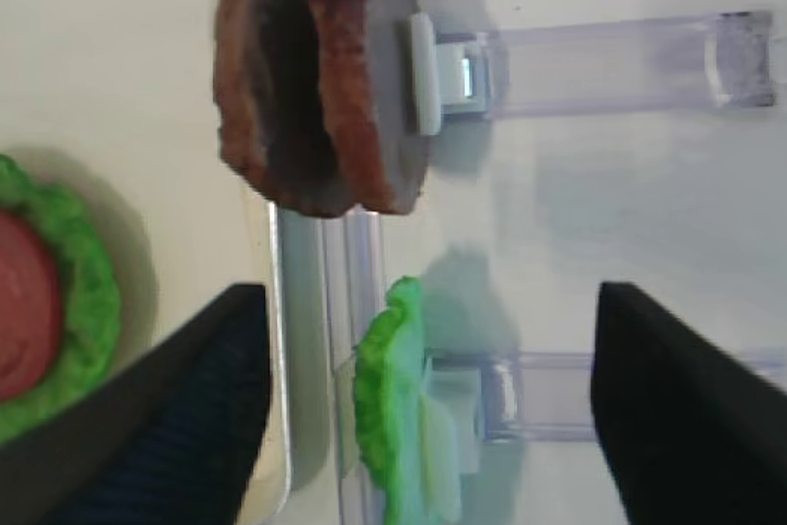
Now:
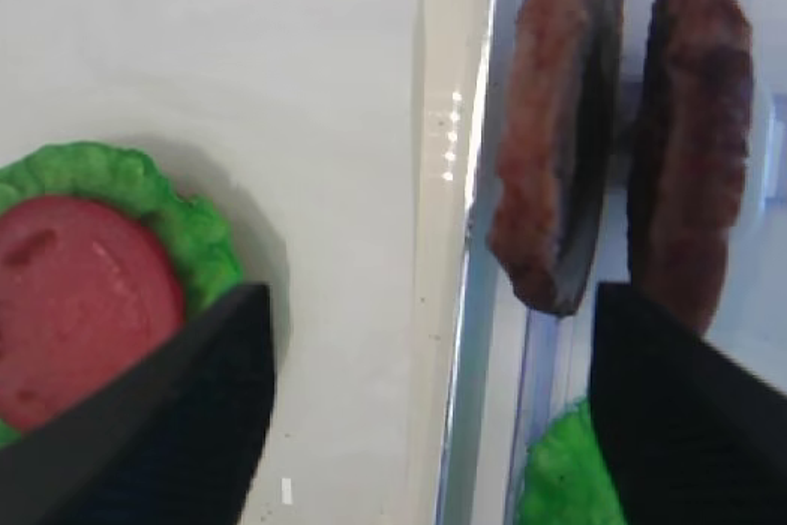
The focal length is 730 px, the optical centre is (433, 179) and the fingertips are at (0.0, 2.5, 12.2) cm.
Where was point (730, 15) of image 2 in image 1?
out of view
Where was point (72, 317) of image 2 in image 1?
out of view
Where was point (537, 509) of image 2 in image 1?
[366, 393]
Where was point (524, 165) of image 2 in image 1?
[226, 90]
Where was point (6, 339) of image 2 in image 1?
out of view
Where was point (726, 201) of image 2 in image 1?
[357, 90]
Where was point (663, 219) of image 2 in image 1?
[327, 112]
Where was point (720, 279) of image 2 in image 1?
[379, 152]
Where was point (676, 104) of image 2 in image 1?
[317, 28]
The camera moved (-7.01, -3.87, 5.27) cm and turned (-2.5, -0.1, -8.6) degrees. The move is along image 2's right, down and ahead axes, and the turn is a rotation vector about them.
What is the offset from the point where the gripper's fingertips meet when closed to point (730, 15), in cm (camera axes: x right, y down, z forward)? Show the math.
Match in image 1: out of view, so can't triangulate
Estimated depth ≈ 14.3 cm
Right of the camera = (x - centre x) * depth / focal length = (730 - 433) * 14.3 / 730 = 5.8 cm
Down from the camera = (y - centre y) * depth / focal length = (15 - 179) * 14.3 / 730 = -3.2 cm
Offset = (right, down, depth) - fingertips = (5.8, -3.2, 14.3) - (0.0, 2.5, 12.2) = (5.8, -5.7, 2.1) cm
Would the fingertips close on that exact spot? no
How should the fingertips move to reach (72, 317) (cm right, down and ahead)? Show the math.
Match in image 1: out of view, so can't triangulate
Estimated depth ≈ 24.0 cm
Right of the camera ≈ -11.7 cm
Down from the camera ≈ 4.5 cm
Offset = (right, down, depth) - fingertips = (-11.7, 4.5, 24.0) - (0.0, 2.5, 12.2) = (-11.7, 2.0, 11.8) cm
Would the fingertips close on that exact spot? no
